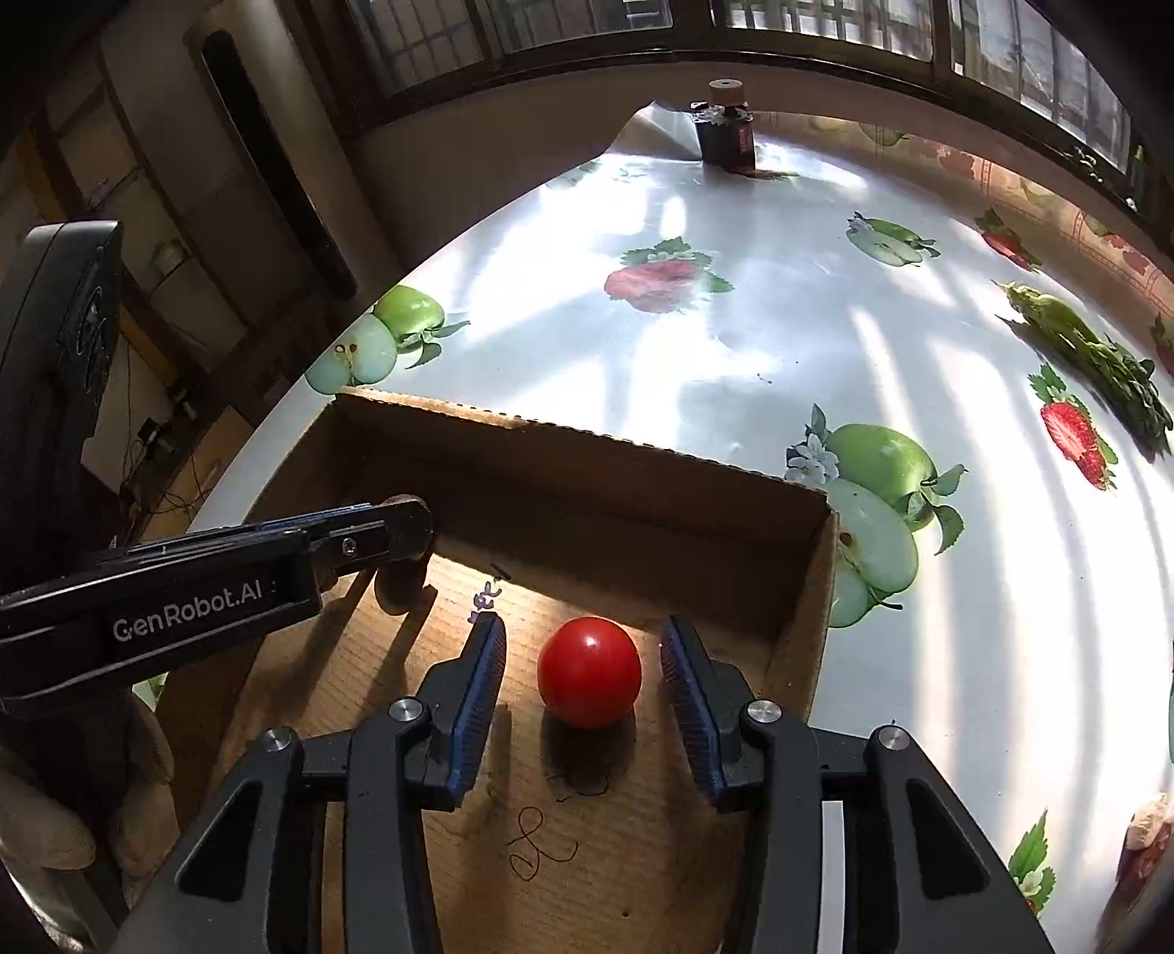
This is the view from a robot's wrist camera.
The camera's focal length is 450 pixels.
Using the camera axes x right, y down, z forward, what are the x, y, z coordinates of the small dark jar in mm?
(137, -352, 298)
